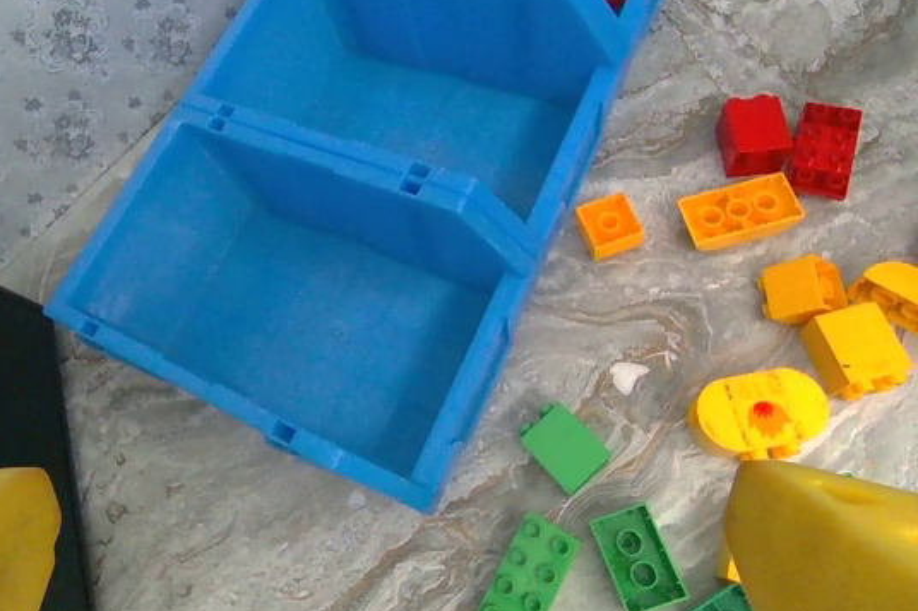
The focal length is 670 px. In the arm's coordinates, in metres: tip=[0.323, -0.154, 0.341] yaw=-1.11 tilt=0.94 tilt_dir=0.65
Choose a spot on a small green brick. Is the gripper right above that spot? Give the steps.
Small green brick: at (566, 447)
Spot straight below the gripper: (538, 569)
Gap right in the picture ≈ 0.022 m
Gap up in the picture ≈ 0.060 m
Picture right, in the arm's axes = (cos(yaw), sin(yaw)) = (cos(-1.11), sin(-1.11)) = (0.445, -0.896)
Picture up, in the arm's axes = (-sin(yaw), cos(yaw)) = (0.896, 0.445)
Move = gap right × picture right + gap up × picture up = 0.022 × (0.445, -0.896) + 0.060 × (0.896, 0.445) = (0.064, 0.007) m
New position = tip + move = (0.323, -0.154) + (0.064, 0.007) = (0.387, -0.147) m
Distance to move = √(0.064² + 0.007²) = 0.064 m
Lined up (within 0.02 m)? 0.064 ≥ 0.02, so no
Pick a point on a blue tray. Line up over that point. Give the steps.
Blue tray: at (319, 254)
Spot straight below the gripper: (538, 569)
Gap right in the picture ≈ -0.133 m
Gap up in the picture ≈ 0.208 m
Picture right, in the arm's axes = (cos(yaw), sin(yaw)) = (cos(-1.11), sin(-1.11)) = (0.445, -0.896)
Picture up, in the arm's axes = (-sin(yaw), cos(yaw)) = (0.896, 0.445)
Move = gap right × picture right + gap up × picture up = -0.133 × (0.445, -0.896) + 0.208 × (0.896, 0.445) = (0.127, 0.212) m
New position = tip + move = (0.323, -0.154) + (0.127, 0.212) = (0.450, 0.058) m
Distance to move = √(0.127² + 0.212²) = 0.247 m
Lined up before the move (within 0.02 m)? 0.247 ≥ 0.02, so no
